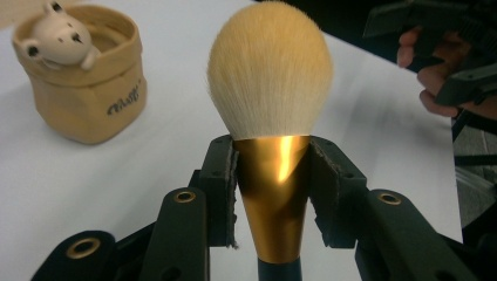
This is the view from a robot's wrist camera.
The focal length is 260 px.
Of two statements, 'the tan pot located at x=90, y=102 is left of the centre' and 'the tan pot located at x=90, y=102 is right of the centre', which is true, the second or the first?
Answer: The first.
Which half of the frame is the better place to drop a tool that must not touch the tan pot located at x=90, y=102, right or left?
Answer: Right.
